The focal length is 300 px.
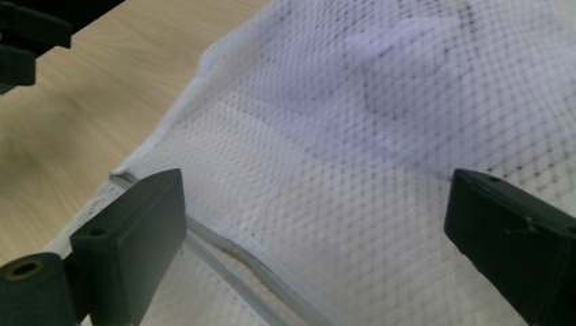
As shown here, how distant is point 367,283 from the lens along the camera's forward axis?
15.1cm

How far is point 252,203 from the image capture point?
7.53 inches

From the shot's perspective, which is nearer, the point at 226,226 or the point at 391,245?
the point at 391,245

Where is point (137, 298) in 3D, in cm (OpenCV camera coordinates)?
(-3.5, 3.1, 6.8)

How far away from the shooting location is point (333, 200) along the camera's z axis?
178 mm

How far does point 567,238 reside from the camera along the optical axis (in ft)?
0.191

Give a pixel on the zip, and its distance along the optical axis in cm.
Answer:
(238, 251), 17.8 cm

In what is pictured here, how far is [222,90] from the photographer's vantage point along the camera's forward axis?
9.85 inches

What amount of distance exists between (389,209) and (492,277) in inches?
3.49

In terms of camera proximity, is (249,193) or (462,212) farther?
(249,193)

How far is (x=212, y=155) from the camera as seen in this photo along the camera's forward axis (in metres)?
0.226

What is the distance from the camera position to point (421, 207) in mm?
163

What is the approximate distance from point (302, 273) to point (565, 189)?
0.131m

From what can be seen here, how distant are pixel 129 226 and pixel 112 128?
0.258 metres

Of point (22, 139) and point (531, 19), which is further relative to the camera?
point (22, 139)

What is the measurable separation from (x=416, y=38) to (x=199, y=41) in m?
0.244

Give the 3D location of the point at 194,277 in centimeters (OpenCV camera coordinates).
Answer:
(-5.6, 6.9, 17.7)

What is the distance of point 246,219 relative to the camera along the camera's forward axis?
18.6 cm
